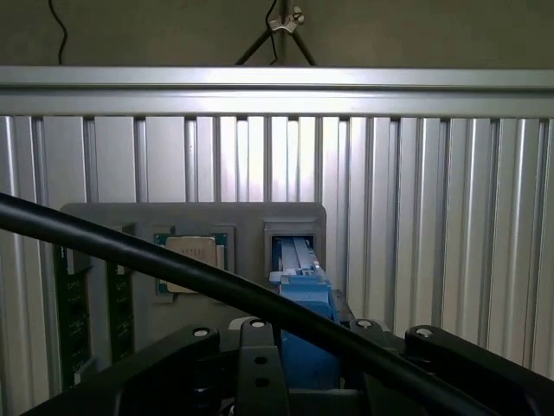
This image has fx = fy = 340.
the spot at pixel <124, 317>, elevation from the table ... 1.6 cm
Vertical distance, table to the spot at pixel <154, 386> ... 18.7 cm
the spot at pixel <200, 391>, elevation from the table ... 17.5 cm
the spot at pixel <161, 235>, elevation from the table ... 1.9 cm
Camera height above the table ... 27.0 cm
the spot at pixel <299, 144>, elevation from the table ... 0.0 cm
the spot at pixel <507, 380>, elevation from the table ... 19.4 cm
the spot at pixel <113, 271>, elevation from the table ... 2.6 cm
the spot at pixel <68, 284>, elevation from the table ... 2.5 cm
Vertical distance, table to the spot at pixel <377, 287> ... 0.0 cm
